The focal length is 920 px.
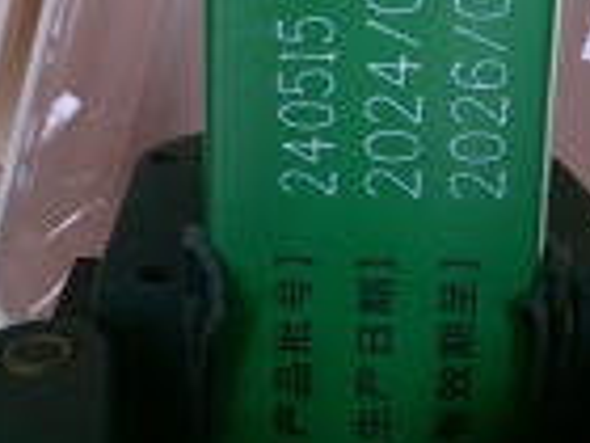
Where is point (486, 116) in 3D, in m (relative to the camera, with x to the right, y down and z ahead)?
(0.016, -0.009, 0.077)

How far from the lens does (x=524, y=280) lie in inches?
3.16

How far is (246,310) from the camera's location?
0.081 metres

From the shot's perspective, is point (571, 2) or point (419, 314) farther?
point (571, 2)

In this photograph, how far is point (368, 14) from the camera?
2.96 inches

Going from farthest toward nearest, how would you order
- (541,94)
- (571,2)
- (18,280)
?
(571,2), (18,280), (541,94)

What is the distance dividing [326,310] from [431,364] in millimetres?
11

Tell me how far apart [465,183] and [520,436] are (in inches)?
0.92

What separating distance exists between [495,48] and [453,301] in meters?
0.022

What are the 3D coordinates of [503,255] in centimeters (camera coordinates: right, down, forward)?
(1.8, 0.3, 8.0)

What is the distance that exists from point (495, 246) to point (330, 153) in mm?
16

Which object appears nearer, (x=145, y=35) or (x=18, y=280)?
(x=18, y=280)

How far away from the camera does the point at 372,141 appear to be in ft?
0.254

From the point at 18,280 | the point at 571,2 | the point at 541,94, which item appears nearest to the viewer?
the point at 541,94

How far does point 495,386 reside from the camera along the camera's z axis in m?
0.082

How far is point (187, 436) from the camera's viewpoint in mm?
82

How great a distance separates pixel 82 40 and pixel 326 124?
242mm

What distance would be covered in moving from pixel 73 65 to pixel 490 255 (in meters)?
0.243

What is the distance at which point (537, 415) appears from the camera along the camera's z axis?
8.2 centimetres

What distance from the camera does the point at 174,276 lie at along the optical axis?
81 mm

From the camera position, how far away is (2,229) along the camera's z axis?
0.229 m

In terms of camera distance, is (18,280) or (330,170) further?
(18,280)

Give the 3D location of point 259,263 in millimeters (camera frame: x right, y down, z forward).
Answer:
(-3, 4, 80)
